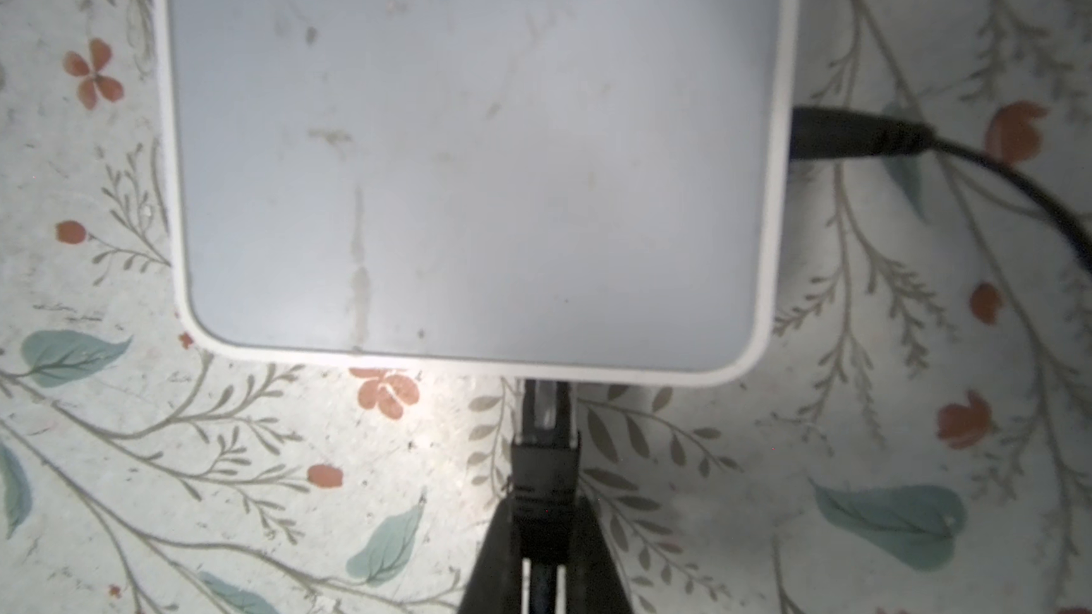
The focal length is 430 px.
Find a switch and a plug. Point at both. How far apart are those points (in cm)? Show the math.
Switch: pixel (473, 158), depth ≈ 7.4 cm
Plug: pixel (543, 441), depth ≈ 8.1 cm
Offset across the image ≈ 5.0 cm
Depth offset = 8.1 - 7.4 = 0.7 cm
Distance = √(offset across the image² + depth offset²) = √(5.0² + 0.7²) = 5.0 cm
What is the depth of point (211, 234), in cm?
7.9
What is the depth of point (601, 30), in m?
0.070
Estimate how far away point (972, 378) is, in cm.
9.0
